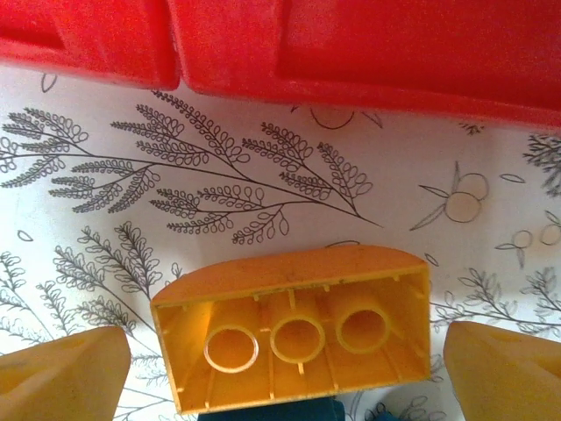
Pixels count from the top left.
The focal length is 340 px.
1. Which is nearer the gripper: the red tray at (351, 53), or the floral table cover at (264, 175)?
the floral table cover
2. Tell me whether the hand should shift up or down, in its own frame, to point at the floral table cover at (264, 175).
up
